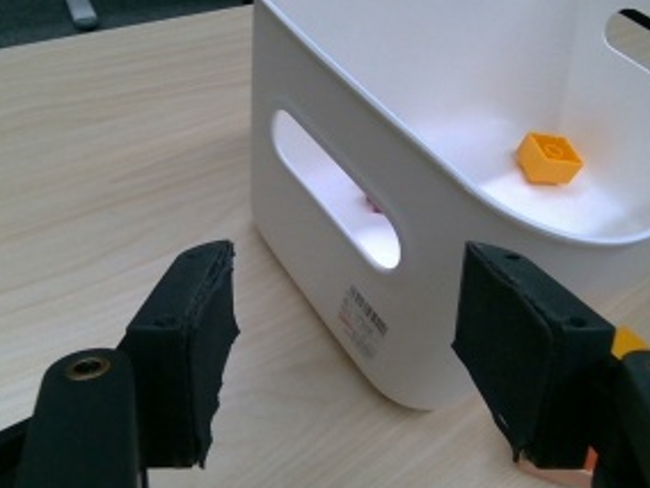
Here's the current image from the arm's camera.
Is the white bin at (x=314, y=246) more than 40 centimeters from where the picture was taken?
No
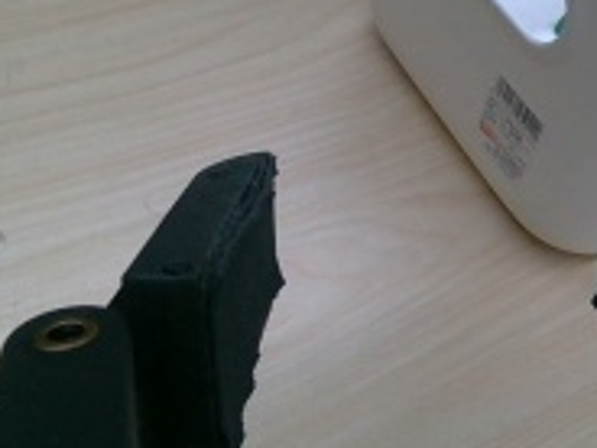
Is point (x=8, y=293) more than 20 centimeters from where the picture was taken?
Yes
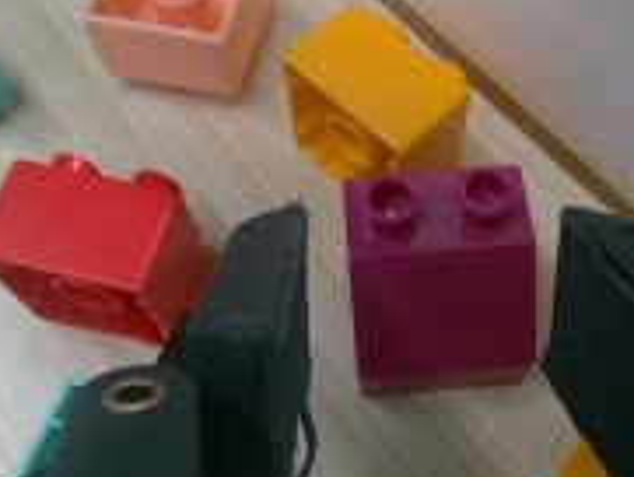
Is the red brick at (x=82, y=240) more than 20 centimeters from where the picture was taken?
No
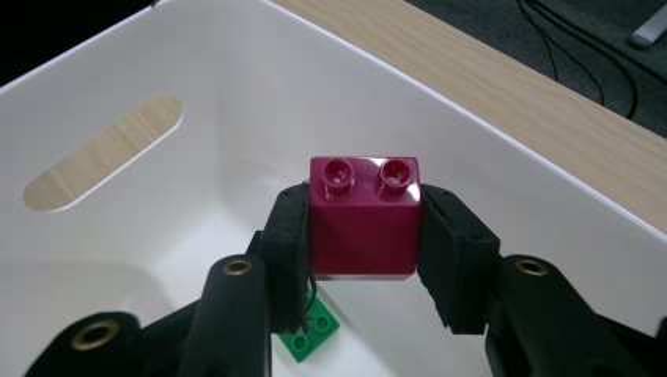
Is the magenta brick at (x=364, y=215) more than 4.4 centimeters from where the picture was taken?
Yes
